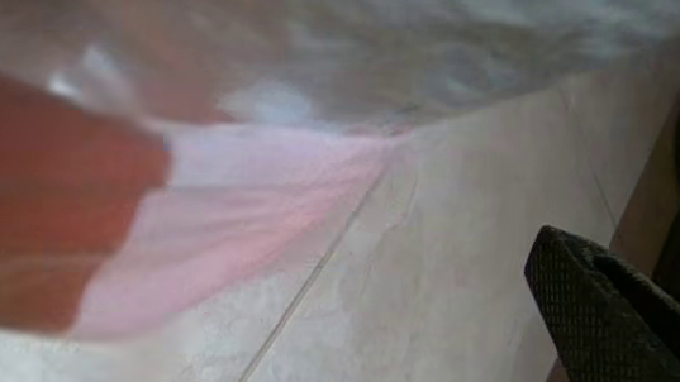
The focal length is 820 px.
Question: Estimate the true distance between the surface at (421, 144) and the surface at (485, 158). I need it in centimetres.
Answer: About 5.9 centimetres.

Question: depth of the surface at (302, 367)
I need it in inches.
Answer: Estimated at 14.6 inches.

